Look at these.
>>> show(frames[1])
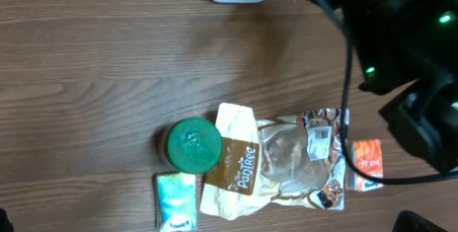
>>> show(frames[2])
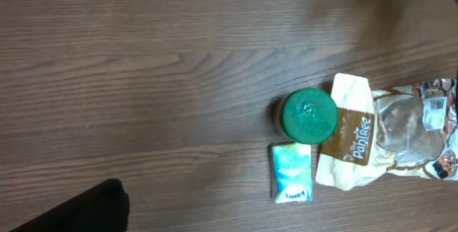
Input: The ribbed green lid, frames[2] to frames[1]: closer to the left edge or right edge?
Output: left edge
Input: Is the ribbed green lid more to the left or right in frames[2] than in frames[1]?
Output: right
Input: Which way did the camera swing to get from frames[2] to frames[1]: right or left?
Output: right
